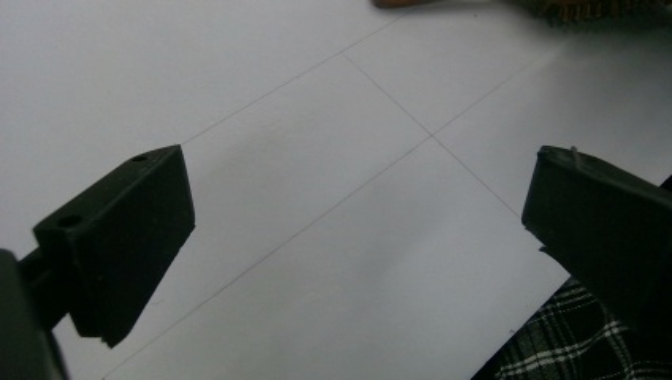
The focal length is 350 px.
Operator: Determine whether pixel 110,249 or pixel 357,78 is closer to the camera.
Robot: Pixel 110,249, I think.
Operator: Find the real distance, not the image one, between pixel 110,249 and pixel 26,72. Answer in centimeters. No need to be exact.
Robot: About 27 centimetres apart.
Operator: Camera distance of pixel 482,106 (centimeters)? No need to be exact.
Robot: Close to 23 centimetres.
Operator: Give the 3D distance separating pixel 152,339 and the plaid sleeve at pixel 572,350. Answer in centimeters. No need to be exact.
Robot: roughly 21 centimetres
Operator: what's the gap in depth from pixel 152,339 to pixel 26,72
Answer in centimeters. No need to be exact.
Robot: Around 7 centimetres deeper.
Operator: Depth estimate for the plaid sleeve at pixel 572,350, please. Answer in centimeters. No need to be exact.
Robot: The plaid sleeve at pixel 572,350 sits about 17 centimetres away.
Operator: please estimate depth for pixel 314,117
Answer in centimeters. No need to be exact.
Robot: That's 22 centimetres.
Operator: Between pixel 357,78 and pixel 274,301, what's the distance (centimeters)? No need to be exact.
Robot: It's about 16 centimetres.
